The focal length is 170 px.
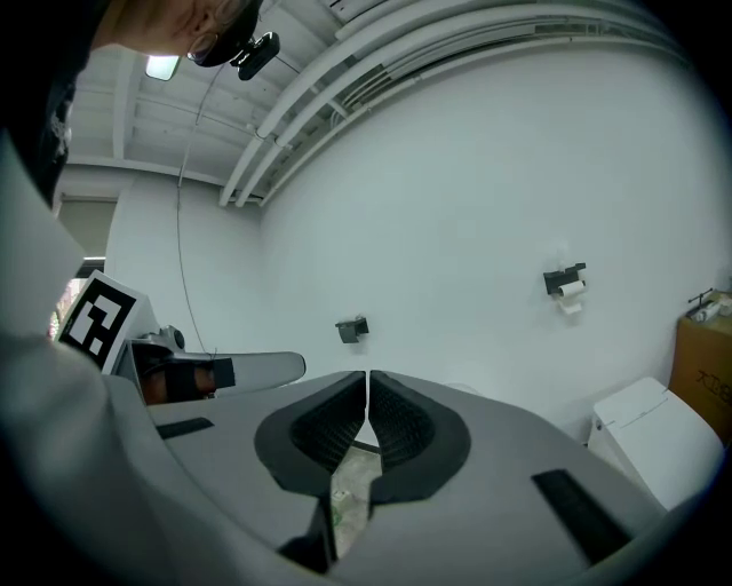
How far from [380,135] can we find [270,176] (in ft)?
4.940

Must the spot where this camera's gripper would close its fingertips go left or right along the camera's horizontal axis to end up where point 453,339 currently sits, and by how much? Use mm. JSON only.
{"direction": "right", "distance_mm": 428}

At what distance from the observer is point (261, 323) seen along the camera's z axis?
62.29 inches

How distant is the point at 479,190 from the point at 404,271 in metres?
0.556

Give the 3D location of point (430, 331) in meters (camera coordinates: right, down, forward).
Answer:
(0.322, 0.227, 0.844)

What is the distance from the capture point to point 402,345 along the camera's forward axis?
0.933 meters

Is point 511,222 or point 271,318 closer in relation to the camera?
point 511,222

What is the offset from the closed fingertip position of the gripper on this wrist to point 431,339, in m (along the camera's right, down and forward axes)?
(0.336, 0.216, 0.733)

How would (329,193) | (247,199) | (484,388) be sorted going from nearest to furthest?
1. (484,388)
2. (329,193)
3. (247,199)

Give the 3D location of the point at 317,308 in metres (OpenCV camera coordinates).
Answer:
(-0.386, 0.163, 1.287)

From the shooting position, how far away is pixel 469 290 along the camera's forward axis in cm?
73.7

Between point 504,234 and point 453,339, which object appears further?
point 453,339

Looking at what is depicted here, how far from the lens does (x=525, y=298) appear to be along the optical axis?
599 millimetres

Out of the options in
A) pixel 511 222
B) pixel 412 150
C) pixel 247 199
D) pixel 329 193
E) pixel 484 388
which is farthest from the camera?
pixel 247 199

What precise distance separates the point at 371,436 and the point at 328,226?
1610 millimetres

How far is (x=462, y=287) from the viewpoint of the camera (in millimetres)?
754

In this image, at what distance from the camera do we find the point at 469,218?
71.4 centimetres

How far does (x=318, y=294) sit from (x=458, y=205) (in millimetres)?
1071

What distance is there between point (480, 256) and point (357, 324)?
748mm

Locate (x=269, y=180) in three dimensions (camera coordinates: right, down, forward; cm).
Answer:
(-120.3, -130.8, 174.8)

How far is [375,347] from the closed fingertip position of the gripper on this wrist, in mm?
975

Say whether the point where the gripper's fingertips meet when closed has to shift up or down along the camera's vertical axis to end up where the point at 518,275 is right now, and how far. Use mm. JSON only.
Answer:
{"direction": "up", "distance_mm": 105}

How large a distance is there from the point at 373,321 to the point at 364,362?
0.299 meters

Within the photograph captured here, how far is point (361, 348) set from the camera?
1085 mm

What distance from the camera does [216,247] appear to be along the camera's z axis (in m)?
1.362

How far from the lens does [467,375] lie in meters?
0.740
